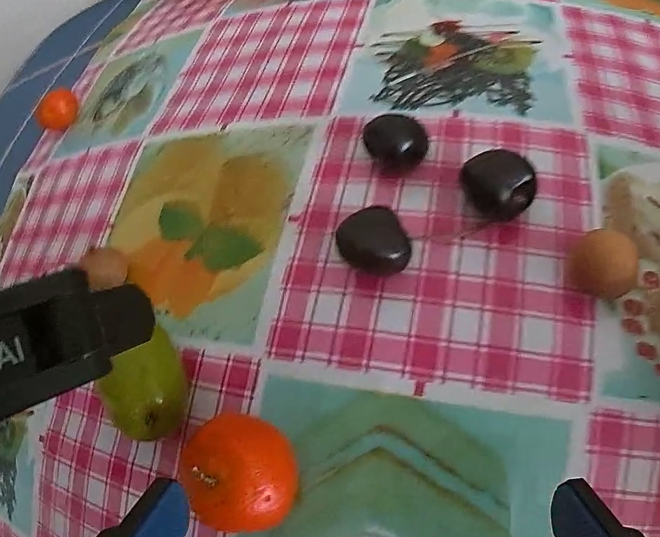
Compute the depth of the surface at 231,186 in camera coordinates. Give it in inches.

8.1

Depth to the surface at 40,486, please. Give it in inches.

6.6

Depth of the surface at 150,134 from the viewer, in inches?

9.8

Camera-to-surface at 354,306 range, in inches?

6.3

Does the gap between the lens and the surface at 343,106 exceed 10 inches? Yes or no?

No.

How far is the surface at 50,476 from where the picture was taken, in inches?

6.6

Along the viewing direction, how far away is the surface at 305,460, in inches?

5.5

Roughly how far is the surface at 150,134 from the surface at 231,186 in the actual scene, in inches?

3.6

